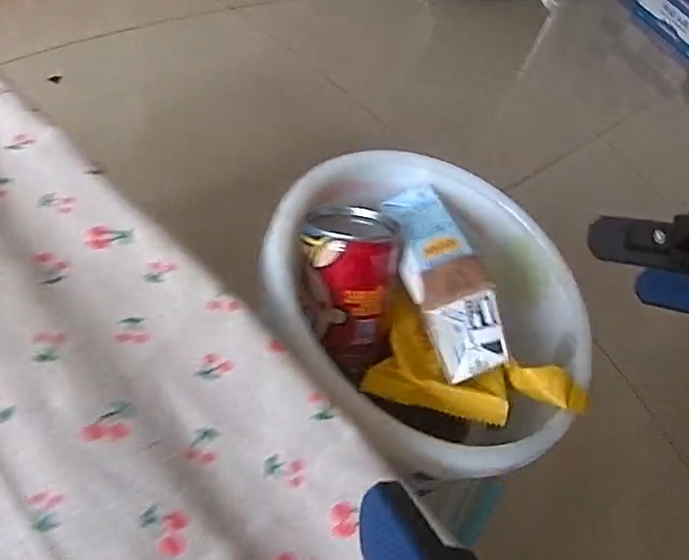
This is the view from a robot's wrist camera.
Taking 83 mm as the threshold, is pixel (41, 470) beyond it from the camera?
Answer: yes
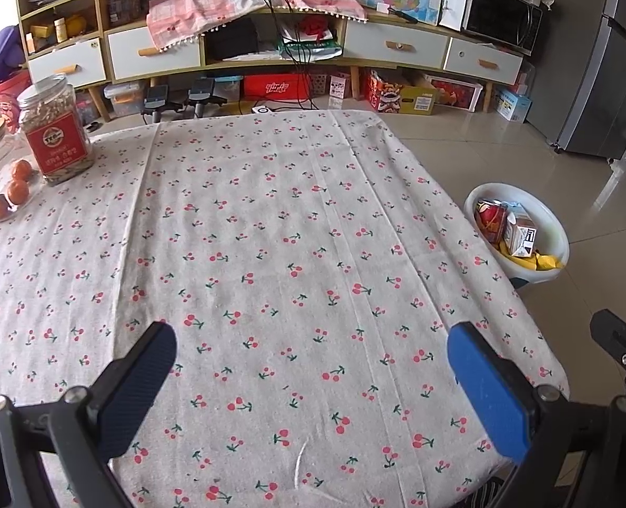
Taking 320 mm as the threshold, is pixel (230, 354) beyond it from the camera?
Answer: no
